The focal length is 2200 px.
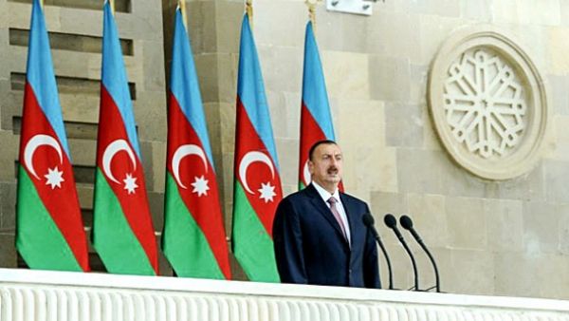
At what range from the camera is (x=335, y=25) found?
14.0 meters

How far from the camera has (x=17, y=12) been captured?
42.9 ft

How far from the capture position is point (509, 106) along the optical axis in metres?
14.5

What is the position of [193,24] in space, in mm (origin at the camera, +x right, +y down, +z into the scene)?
(-564, -847, 13672)

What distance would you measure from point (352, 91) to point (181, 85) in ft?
4.59

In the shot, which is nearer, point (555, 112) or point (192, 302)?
point (192, 302)

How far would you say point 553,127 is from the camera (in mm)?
14617

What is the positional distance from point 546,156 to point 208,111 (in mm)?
2475

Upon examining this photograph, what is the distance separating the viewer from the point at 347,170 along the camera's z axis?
13820 millimetres

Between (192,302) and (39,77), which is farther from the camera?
(39,77)

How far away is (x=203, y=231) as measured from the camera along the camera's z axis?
41.8 feet

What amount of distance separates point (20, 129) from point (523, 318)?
11.6 ft

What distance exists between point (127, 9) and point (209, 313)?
4001mm

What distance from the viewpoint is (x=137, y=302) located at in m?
9.75

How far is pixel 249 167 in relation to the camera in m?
13.0

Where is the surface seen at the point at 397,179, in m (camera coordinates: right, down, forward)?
(0.72, 0.12, 14.02)

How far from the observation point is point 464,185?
46.8 feet

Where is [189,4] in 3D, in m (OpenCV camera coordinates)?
(-0.59, -0.97, 13.68)

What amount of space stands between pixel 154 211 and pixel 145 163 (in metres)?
0.29

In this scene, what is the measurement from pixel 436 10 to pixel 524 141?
1046mm
